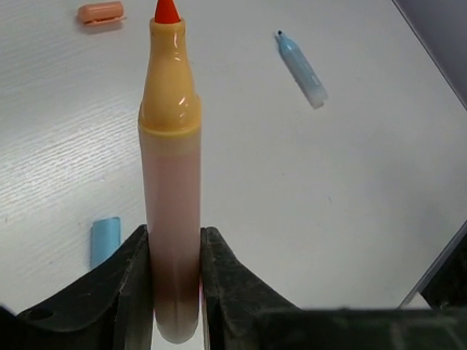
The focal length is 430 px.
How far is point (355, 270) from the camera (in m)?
0.462
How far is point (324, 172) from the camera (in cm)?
48.7
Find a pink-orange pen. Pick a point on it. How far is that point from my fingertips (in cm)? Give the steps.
Where the fingertips would meet: at (178, 234), depth ≈ 14.9 cm
Pink-orange pen: at (171, 105), depth ≈ 8.9 cm
Ahead = object depth − fingertip depth = 8.9 − 14.9 = -6.0 cm
Right of the fingertips ≈ 0.1 cm
Down from the fingertips ≈ -3.4 cm
Straight-line distance = √(ahead² + right² + down²) = √((-6.0)² + 0.1² + (-3.4)²) = 6.9 cm
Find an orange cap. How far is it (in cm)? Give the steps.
Position in the image: (103, 13)
Opposite edges: (77, 16), (123, 10)
Apparent size = √((123 − 77)² + (16 − 10)²) = 46 px
Real size ≈ 4.5 cm
Depth = focal length × real size / apparent size = 430 × 4.5 / 46 = 42.1 cm
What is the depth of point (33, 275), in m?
0.319
